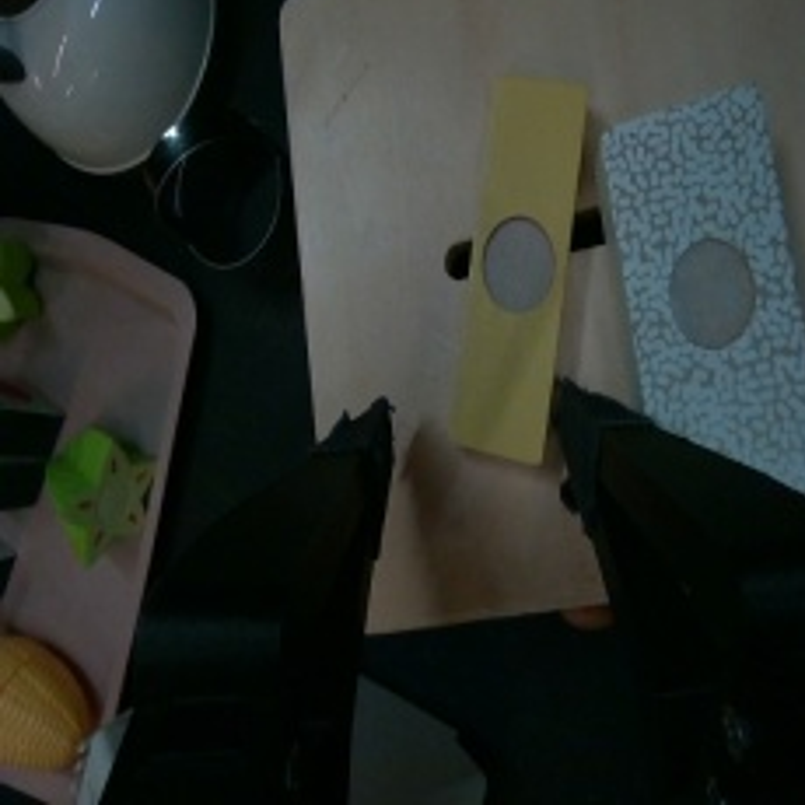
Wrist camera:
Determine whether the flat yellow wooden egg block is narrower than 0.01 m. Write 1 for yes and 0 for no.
0
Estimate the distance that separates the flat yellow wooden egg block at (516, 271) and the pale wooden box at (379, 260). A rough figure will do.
Approx. 0.04 m.
